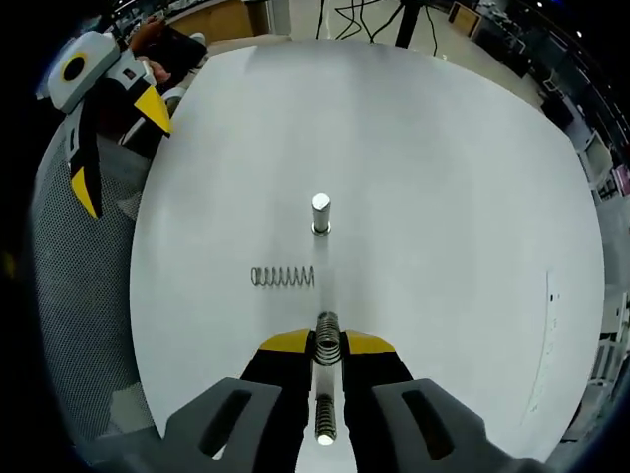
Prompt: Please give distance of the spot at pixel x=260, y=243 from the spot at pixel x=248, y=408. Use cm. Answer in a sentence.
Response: My estimate is 14.9 cm.

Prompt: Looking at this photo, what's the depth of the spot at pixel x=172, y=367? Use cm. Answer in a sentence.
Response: It's 15.5 cm away.

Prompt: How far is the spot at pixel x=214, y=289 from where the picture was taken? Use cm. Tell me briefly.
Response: About 17.5 cm.

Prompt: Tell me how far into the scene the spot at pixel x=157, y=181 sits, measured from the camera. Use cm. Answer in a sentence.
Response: It's 20.7 cm away.

